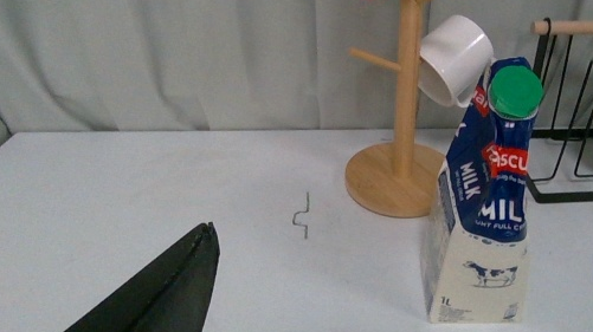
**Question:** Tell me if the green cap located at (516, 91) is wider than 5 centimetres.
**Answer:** nope

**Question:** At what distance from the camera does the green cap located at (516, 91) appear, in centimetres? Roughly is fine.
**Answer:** The depth is 27 centimetres.

